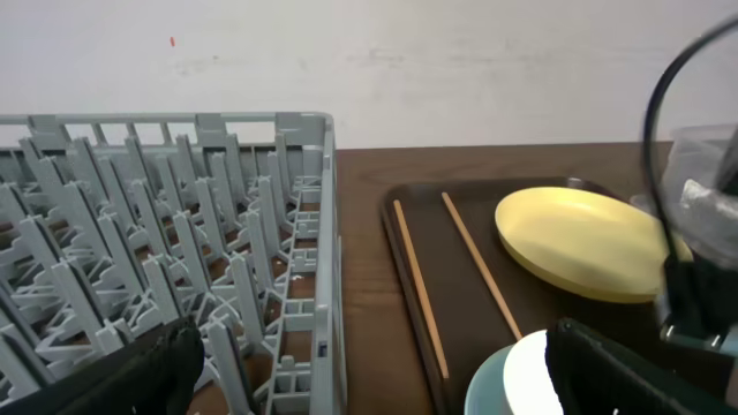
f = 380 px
Ignoring sideways offset, the plate at x=580, y=238 is ahead of the fingertips along the approach axis by 277 mm.
The horizontal offset in the image from the tool tip to the plate at x=580, y=238 is 225 mm to the right.
